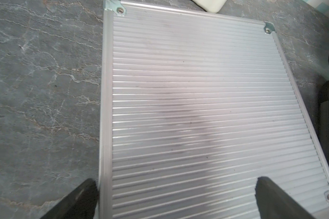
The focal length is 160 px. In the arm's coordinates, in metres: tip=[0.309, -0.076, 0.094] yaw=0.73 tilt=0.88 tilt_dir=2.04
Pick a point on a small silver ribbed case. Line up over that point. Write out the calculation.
Small silver ribbed case: at (192, 106)
Going straight down, the gripper lands at: (152, 177)
Offset right in the picture ~ 0.026 m
Offset up in the picture ~ 0.059 m
Picture right, in the arm's axes = (cos(yaw), sin(yaw)) = (cos(0.73), sin(0.73)) = (0.745, 0.667)
Picture up, in the arm's axes = (-sin(yaw), cos(yaw)) = (-0.667, 0.745)
Move = offset right * picture right + offset up * picture up = 0.026 * (0.745, 0.667) + 0.059 * (-0.667, 0.745) = (-0.020, 0.061) m
New position = tip + move = (0.309, -0.076) + (-0.020, 0.061) = (0.289, -0.015) m
Length of the move = sqrt((-0.020)**2 + 0.061**2) = 0.064 m
Lined up to begin with (within 0.02 m)? 0.064 >= 0.02, so no
